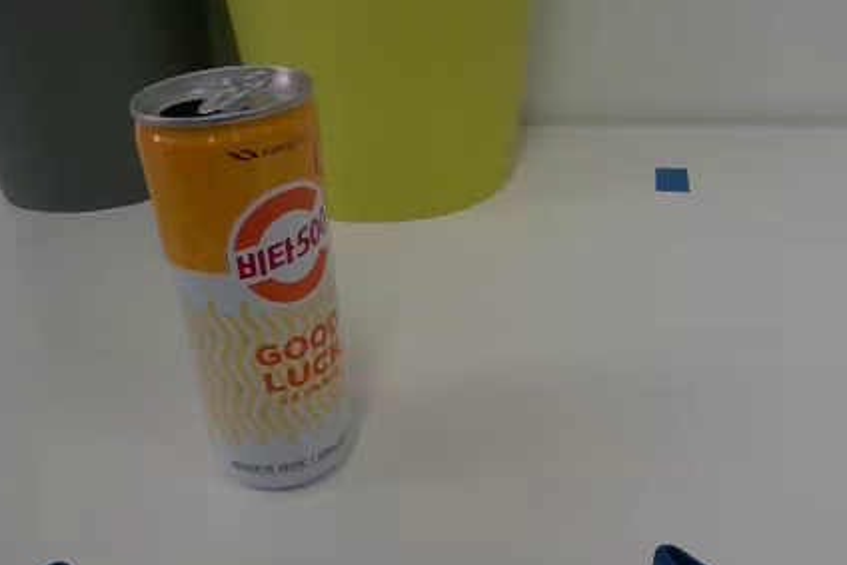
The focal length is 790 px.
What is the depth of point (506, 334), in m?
0.345
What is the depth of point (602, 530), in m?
0.247
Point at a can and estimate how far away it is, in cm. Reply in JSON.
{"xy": [236, 182], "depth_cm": 20.8}
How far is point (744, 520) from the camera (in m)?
0.245
